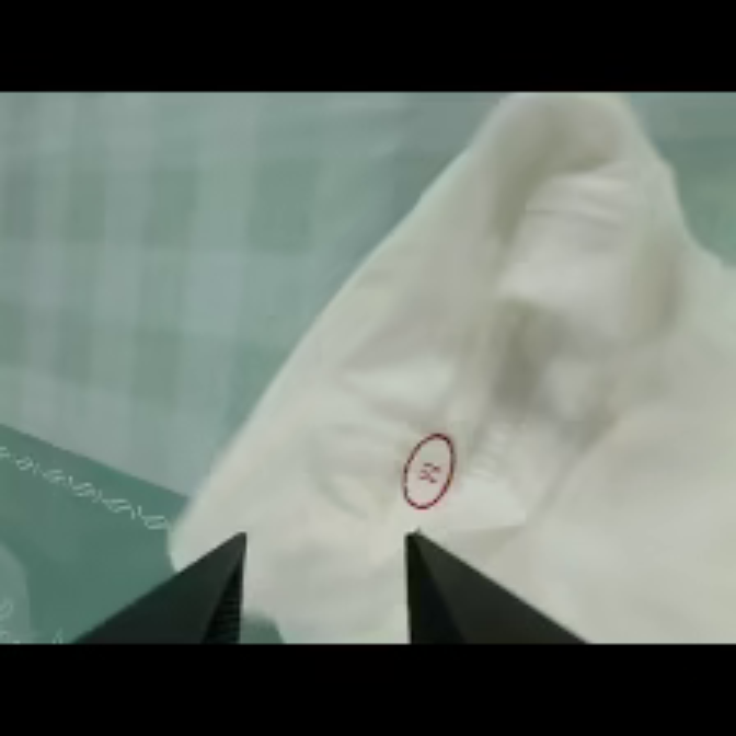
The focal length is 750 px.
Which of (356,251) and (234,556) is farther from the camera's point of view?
(356,251)

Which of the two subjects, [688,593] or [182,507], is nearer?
[688,593]

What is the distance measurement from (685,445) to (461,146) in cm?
12.3

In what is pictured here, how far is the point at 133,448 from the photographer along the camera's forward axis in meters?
0.404

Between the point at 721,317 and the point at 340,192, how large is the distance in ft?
0.486

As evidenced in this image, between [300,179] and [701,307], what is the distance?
166 mm

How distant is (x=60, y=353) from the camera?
45.4 cm

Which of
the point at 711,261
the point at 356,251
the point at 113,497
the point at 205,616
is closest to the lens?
the point at 205,616

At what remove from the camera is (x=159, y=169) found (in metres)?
0.378

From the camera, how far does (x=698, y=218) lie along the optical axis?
211mm

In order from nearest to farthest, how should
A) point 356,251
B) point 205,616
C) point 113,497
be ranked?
1. point 205,616
2. point 356,251
3. point 113,497

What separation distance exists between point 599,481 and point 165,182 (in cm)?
25.4

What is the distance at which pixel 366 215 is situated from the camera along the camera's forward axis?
11.38 inches

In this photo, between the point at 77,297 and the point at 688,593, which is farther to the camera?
the point at 77,297

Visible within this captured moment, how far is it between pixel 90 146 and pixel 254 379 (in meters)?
0.185

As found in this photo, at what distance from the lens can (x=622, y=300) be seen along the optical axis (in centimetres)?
22.3

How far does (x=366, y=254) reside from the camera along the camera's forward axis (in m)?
0.290

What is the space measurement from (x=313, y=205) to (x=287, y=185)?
0.73 inches

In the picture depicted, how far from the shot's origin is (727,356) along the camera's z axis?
0.209m

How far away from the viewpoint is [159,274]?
1.254 feet

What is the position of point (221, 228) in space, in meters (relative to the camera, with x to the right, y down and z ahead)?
(-0.045, -0.084, 0.348)

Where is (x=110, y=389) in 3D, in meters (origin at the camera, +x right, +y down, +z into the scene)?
(-0.116, -0.011, 0.417)

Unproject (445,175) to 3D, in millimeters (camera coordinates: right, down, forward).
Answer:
(44, -82, 264)
